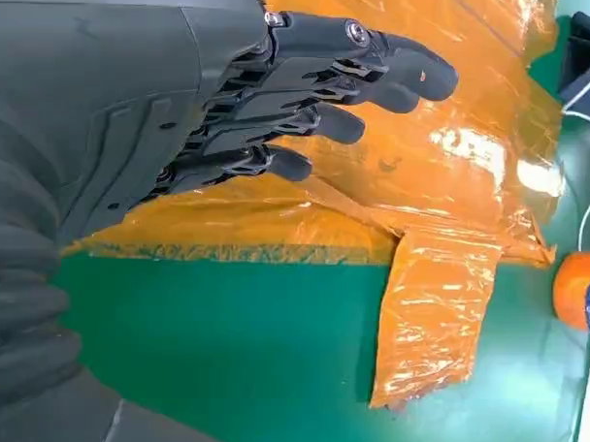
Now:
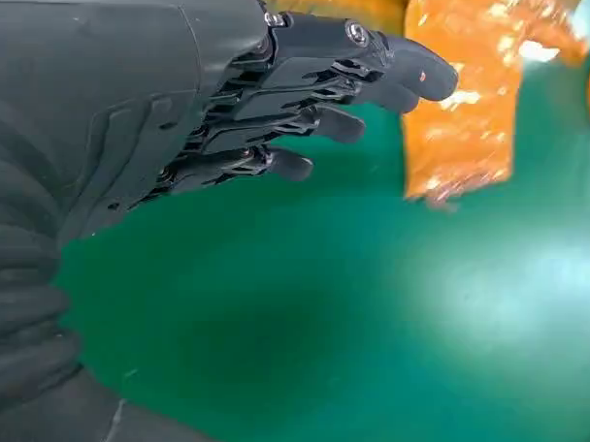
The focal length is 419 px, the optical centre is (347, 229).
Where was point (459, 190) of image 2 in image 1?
[421, 389]
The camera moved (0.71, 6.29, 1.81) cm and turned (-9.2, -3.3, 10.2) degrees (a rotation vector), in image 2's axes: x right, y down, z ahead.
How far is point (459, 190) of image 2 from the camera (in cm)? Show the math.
Match in image 1: (421, 389)
Lens distortion: small
Without the rotation = (421, 389) rotated by (9.2, 3.3, -10.2) degrees = (463, 301)
Parallax in y = 301 - 190 = 111 px
Pixels from centre = 301 - 229 = 72 px
Depth = (focal length * move down - pixels from centre * move ahead) / parallax = (419 * 6.29 - 72 * 1.81) / 111 = (2635.51 - 130.32) / 111 = 2505.19 / 111 = 22.6 cm
